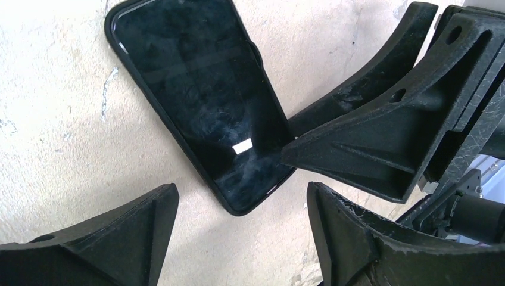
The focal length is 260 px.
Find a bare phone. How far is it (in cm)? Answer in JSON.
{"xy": [186, 50], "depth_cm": 14.8}
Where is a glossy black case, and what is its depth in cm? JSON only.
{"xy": [114, 12], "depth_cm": 12.9}
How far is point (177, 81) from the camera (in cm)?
14.8
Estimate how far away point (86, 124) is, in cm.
13.6
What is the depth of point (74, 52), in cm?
12.9
